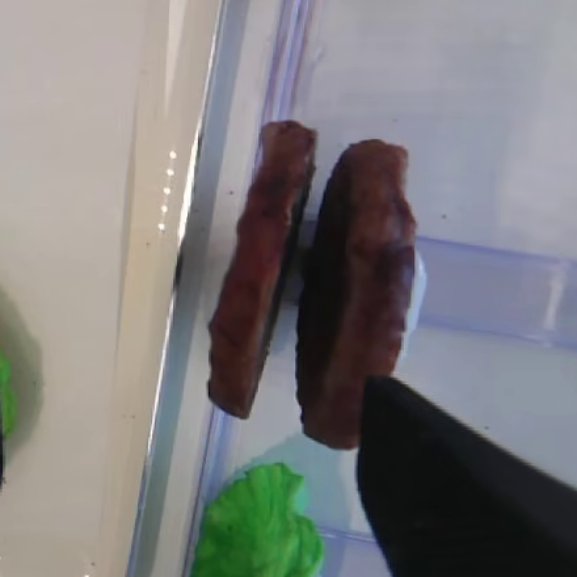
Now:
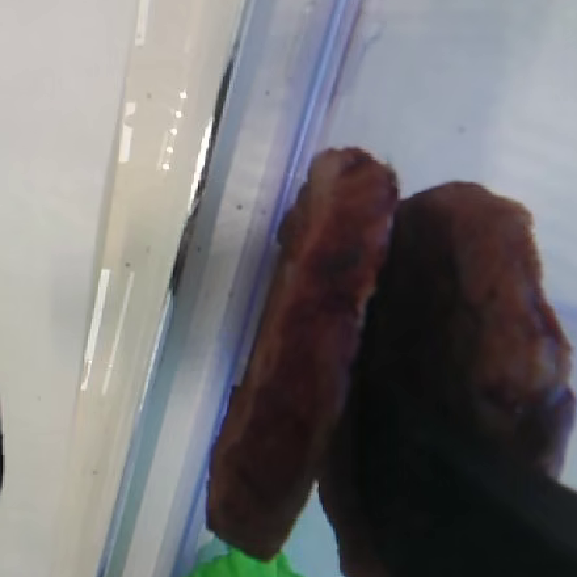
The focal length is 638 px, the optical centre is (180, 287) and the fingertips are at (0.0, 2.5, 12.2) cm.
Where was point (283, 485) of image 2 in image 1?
[245, 328]
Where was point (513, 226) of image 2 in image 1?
[388, 156]
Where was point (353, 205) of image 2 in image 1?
[283, 151]
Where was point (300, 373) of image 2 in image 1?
[250, 255]
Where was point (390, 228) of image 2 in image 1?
[306, 164]
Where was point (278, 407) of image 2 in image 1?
[238, 280]
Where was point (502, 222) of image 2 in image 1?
[382, 155]
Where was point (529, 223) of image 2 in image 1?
[403, 156]
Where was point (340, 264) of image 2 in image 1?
[273, 186]
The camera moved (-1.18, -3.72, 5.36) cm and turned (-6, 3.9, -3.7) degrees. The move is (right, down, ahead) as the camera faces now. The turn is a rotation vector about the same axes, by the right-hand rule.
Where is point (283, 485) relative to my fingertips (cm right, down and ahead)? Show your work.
Same point in image 1: (245, 328)
Lens distortion: small
Without the rotation = (245, 328) rotated by (6, -3.9, 3.7) degrees = (201, 264)
Shift in y = 264 - 485 = -221 px
Pixels from centre = 264 - 287 = -23 px
Depth = (focal length * move down - pixels from centre * move ahead) / shift = (638 * (-3.72) - (-23) * 5.36) / (-221) = (-2373.36 - (-123.28)) / (-221) = -2250.08 / (-221) = 10.2 cm
Right of the camera = (x - centre x) * depth / focal length = (283 - 180) * 10.2 / 638 = 1.6 cm
Down from the camera = (y - centre y) * depth / focal length = (485 - 287) * 10.2 / 638 = 3.2 cm
From the fingertips = (right, down, depth) - fingertips = (1.6, 3.2, 10.2) - (0.0, 2.5, 12.2) = (1.6, 0.7, -2.0) cm
Would closing now pinch that exact spot? yes
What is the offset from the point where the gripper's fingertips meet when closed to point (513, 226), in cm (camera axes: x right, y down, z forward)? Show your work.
Same point in image 1: (388, 156)
Lens distortion: small
Without the rotation = (388, 156) rotated by (6, -3.9, 3.7) degrees = (356, 101)
Shift in x = 356 - 513 = -157 px
Pixels from centre = 356 - 180 = 176 px
Depth = (focal length * move right - pixels from centre * move ahead) / shift = (638 * (-1.18) - 176 * 5.36) / (-157) = (-752.84 - 943.36) / (-157) = -1696.2 / (-157) = 10.8 cm
Right of the camera = (x - centre x) * depth / focal length = (513 - 180) * 10.8 / 638 = 5.6 cm
Down from the camera = (y - centre y) * depth / focal length = (226 - 287) * 10.8 / 638 = -1.0 cm
From the fingertips = (right, down, depth) - fingertips = (5.6, -1.0, 10.8) - (0.0, 2.5, 12.2) = (5.6, -3.5, -1.4) cm
Would closing now pinch that exact spot? no
